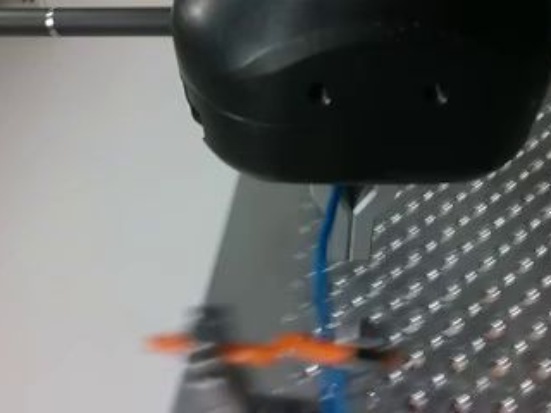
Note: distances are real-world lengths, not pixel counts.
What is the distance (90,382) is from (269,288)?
0.100 m

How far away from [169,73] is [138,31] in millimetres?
135

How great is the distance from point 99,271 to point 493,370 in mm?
222

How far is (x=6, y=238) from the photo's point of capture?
0.340 m

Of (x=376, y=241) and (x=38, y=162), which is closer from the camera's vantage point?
(x=376, y=241)

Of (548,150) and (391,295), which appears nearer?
(391,295)

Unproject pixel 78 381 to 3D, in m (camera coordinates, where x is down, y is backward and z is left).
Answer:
(0.087, -0.265, 0.097)

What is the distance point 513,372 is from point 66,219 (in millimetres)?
277

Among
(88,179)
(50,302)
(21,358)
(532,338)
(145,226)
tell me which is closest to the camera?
(532,338)

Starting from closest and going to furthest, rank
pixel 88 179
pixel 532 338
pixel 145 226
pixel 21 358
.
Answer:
pixel 532 338
pixel 21 358
pixel 145 226
pixel 88 179

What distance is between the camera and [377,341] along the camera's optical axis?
0.842 ft

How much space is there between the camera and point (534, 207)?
0.305 meters

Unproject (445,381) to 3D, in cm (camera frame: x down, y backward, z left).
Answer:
(8.2, -23.9, -7.9)

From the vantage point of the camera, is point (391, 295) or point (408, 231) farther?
point (408, 231)

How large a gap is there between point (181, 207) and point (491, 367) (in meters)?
0.206

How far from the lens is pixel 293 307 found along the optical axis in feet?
0.904

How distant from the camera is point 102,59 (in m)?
0.490

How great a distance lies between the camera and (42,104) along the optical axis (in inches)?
17.57

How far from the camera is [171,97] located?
432 mm

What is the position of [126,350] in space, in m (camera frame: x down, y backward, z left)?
(0.074, -0.274, 0.076)

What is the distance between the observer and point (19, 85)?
47.5 centimetres

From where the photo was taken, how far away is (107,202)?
353mm

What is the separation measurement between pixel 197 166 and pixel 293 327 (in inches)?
5.93
